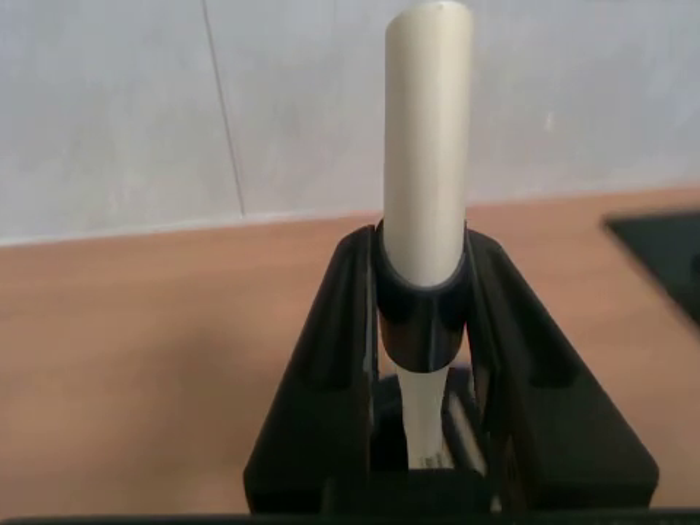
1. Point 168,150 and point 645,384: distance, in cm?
62.4 cm
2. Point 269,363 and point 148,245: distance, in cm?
25.1 cm
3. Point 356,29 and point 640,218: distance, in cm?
52.6 cm
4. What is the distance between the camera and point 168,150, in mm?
609 mm
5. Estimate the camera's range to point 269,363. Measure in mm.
481 mm
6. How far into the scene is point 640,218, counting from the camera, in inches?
28.1 in
